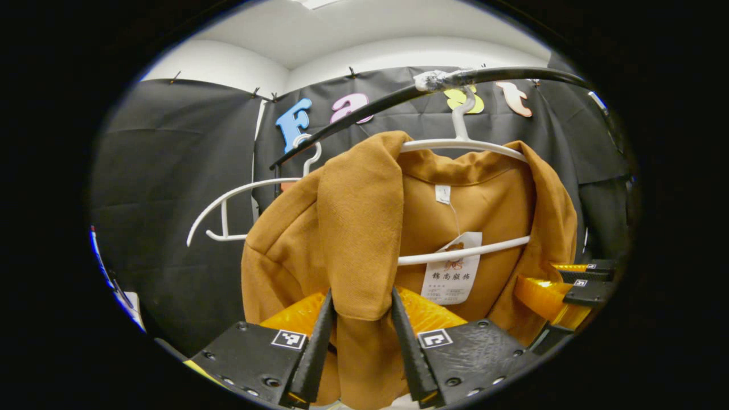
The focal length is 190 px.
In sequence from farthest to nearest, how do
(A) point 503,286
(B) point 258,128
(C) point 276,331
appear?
(B) point 258,128, (A) point 503,286, (C) point 276,331

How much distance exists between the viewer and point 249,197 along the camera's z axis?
0.77 m

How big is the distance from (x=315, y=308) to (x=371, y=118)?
0.78 m

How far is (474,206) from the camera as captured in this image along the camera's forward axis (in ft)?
0.45

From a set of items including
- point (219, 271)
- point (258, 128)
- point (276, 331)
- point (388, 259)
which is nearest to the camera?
point (276, 331)

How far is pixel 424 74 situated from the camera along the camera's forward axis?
11.1 cm

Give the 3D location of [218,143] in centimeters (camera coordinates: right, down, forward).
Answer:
(-71.9, -35.8, 60.6)

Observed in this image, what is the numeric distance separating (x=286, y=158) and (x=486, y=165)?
0.35 metres

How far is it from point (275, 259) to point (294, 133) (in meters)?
0.87

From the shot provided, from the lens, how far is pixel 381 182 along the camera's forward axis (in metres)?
0.10

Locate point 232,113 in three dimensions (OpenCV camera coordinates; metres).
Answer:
(-0.723, -0.576, 0.641)

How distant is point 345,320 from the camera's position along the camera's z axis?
0.10 metres

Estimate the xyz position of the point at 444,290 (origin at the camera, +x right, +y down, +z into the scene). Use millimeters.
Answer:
(64, 78, 132)

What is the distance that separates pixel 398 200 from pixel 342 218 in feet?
0.11

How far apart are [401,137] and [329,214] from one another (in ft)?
0.25

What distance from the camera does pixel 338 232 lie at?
101 millimetres

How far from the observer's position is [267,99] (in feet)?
2.73

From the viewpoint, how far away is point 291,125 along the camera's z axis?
787 mm

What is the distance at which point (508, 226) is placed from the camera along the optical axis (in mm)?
127

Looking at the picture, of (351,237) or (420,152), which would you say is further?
(420,152)

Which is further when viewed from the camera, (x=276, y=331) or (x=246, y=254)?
(x=246, y=254)

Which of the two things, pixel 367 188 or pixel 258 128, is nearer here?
pixel 367 188

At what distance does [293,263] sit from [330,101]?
91.0 cm
